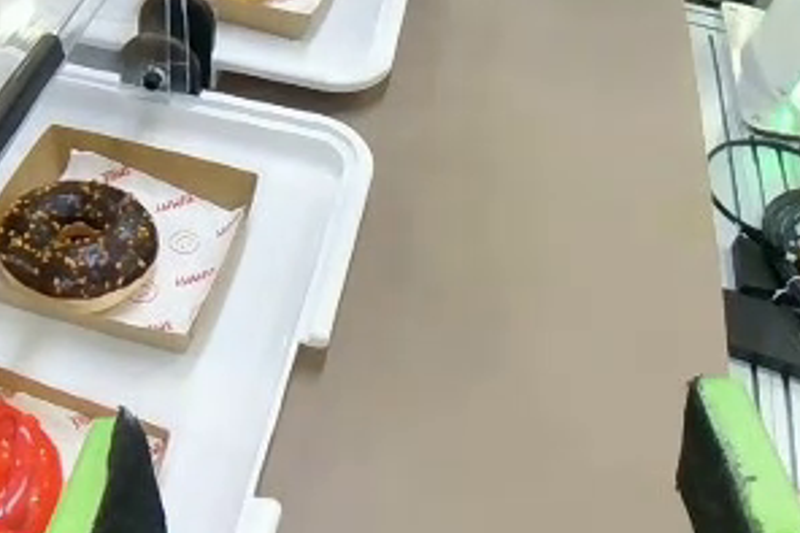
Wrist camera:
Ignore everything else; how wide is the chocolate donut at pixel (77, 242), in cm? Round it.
about 9 cm

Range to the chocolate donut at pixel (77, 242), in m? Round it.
about 0.54 m

